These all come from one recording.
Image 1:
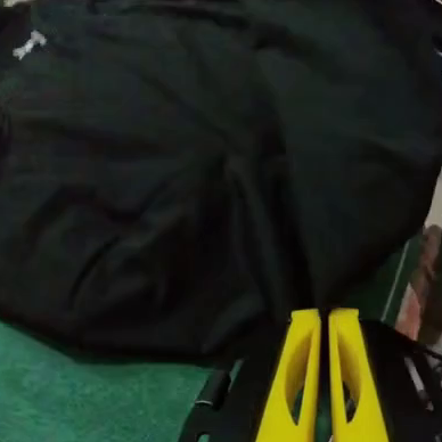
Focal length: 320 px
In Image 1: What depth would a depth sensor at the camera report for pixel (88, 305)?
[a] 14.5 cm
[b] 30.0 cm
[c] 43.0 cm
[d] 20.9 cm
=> [d] 20.9 cm
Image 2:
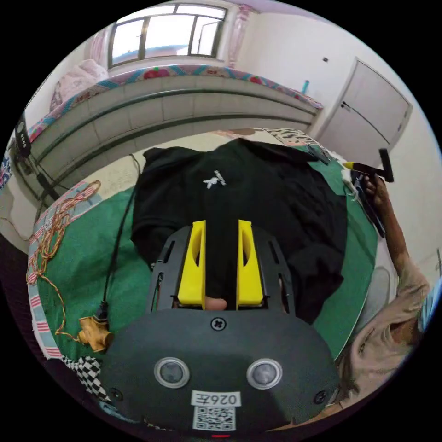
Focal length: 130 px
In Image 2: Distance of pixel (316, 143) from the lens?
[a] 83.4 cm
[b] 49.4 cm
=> [a] 83.4 cm
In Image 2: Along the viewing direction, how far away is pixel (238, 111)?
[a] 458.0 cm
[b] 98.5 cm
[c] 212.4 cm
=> [b] 98.5 cm
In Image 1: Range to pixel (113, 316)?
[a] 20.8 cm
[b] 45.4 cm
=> [a] 20.8 cm
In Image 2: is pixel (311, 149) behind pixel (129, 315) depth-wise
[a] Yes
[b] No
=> [a] Yes
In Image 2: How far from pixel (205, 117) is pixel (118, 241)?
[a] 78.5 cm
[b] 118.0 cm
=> [b] 118.0 cm
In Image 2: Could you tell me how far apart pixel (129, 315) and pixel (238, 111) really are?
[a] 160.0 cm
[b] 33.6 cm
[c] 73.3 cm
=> [a] 160.0 cm
